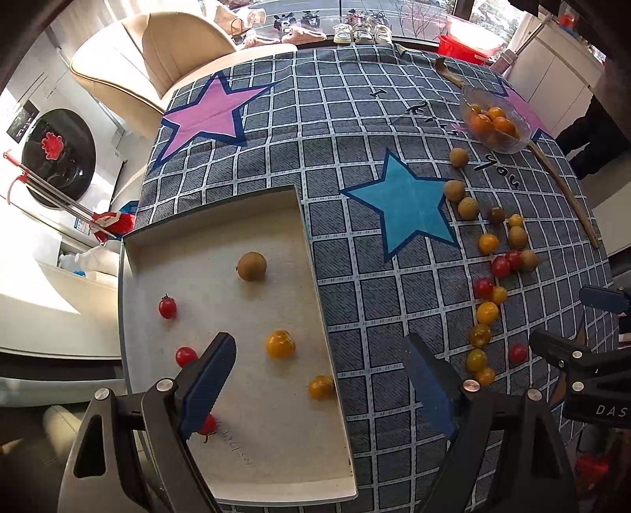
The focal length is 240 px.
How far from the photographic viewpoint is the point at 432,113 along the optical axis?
0.279m

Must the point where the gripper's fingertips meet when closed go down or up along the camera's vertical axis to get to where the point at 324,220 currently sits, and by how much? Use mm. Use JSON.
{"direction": "up", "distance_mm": 83}

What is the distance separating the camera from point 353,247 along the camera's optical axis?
23.3 centimetres

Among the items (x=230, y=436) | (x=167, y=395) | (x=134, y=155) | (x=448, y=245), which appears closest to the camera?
(x=167, y=395)

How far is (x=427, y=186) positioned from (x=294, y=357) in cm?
23.0

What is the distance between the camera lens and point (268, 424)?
0.190 meters

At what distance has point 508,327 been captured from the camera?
0.200 m

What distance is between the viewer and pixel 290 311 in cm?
21.8

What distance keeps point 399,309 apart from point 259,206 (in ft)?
0.554

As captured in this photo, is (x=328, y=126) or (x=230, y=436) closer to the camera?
(x=230, y=436)

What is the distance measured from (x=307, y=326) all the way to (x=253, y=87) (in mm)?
388

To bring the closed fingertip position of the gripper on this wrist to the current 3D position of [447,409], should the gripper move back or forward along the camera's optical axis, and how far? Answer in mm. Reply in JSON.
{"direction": "back", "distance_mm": 69}

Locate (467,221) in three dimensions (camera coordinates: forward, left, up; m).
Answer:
(0.234, -0.169, 0.054)

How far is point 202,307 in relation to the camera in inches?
8.72

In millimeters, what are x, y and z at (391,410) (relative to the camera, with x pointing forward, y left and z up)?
(189, -68, -129)

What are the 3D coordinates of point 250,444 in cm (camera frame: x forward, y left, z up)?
(18.4, 6.5, -16.8)

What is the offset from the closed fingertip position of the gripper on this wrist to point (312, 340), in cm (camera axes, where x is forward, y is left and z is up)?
(8.0, 0.5, -2.8)

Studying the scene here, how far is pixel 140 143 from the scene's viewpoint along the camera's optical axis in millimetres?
1074

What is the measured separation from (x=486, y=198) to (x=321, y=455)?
1.105ft

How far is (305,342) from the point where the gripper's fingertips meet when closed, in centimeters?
8.6

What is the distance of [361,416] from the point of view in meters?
0.191

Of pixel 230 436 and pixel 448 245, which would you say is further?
pixel 448 245

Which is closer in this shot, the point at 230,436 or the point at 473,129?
the point at 230,436

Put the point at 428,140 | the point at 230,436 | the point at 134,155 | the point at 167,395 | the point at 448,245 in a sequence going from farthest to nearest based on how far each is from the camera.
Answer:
1. the point at 134,155
2. the point at 428,140
3. the point at 448,245
4. the point at 230,436
5. the point at 167,395

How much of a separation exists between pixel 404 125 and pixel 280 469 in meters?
0.428

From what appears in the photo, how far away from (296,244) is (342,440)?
19.4cm

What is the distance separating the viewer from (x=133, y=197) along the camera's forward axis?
3.139ft
